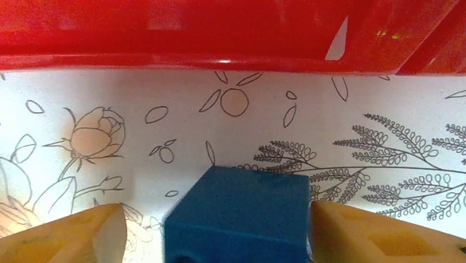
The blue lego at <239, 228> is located 2.5 centimeters from the end effector's fingertips.
